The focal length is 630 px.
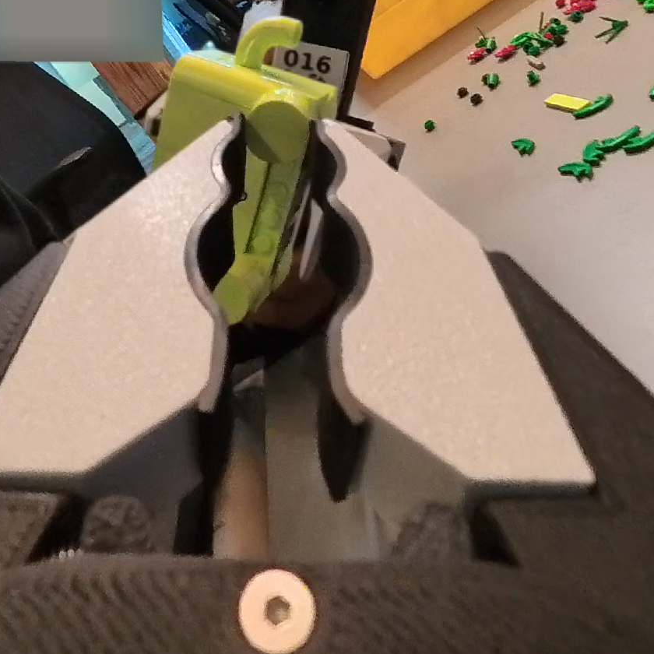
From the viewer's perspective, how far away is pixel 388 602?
58mm

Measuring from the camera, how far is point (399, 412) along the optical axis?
0.246ft

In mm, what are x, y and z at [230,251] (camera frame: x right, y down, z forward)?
(-17, -14, 110)

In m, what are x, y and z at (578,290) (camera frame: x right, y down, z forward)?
(0.087, -0.015, 0.228)

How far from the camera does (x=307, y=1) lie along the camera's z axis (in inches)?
10.87

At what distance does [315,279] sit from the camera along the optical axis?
277 millimetres

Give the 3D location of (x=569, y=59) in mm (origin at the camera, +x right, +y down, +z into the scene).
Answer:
(147, -163, 364)

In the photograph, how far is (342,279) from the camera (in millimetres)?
110

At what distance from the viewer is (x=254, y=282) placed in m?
0.171

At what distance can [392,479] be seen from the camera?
3.04 inches

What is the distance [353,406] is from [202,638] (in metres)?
0.029

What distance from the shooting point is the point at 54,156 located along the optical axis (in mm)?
1393

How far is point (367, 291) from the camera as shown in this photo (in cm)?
8.8
